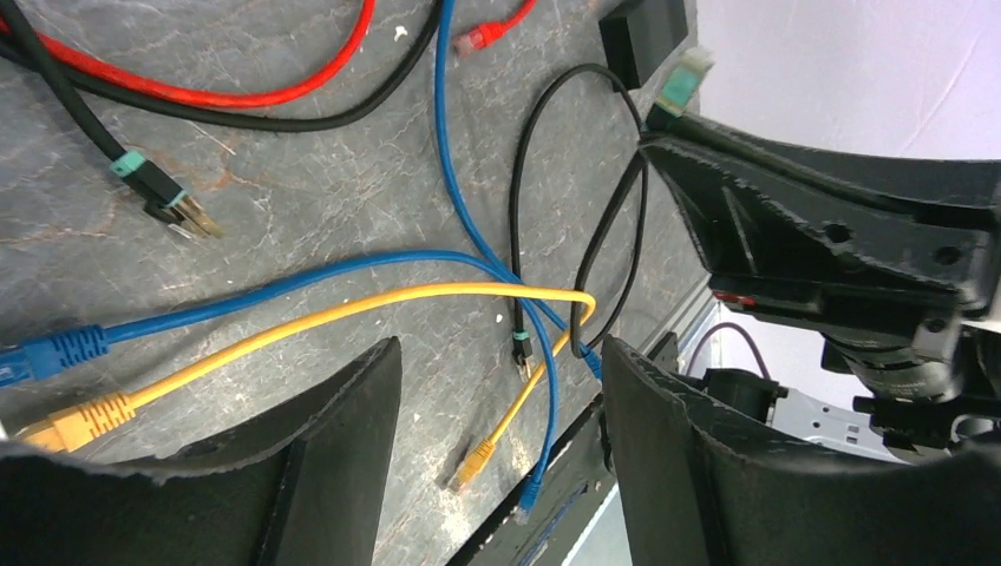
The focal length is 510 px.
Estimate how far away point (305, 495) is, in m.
0.08
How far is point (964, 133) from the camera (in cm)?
56.6
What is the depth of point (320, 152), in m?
0.26
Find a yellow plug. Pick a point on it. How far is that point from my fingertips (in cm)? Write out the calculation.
Where the fingertips would meet: at (501, 348), depth: about 14.9 cm
Yellow plug: at (74, 425), depth: about 17.8 cm
Ahead = object depth - fingertip depth = 17.8 - 14.9 = 2.9 cm
Right of the fingertips: about -15.1 cm
Down from the fingertips: about 3.1 cm
Straight-line distance = sqrt(ahead^2 + right^2 + down^2) = sqrt(2.9^2 + (-15.1)^2 + 3.1^2) = 15.7 cm
